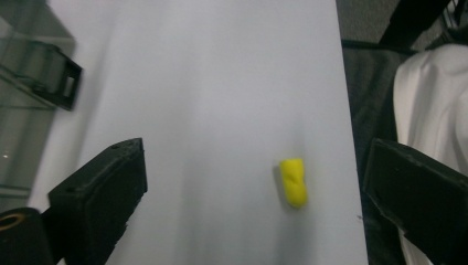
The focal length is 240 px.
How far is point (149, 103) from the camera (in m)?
0.146
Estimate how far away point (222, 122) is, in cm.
14.6
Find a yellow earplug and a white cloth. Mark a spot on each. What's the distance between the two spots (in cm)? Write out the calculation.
Yellow earplug: at (291, 166), depth ≈ 12.8 cm
White cloth: at (431, 78), depth ≈ 21.6 cm
Gap in the image plane ≈ 16.3 cm
Depth gap = 21.6 − 12.8 = 8.8 cm
Total distance = √(gap in the image plane² + depth gap²) = √(16.3² + 8.8²) = 18.5 cm
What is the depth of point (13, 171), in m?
0.129
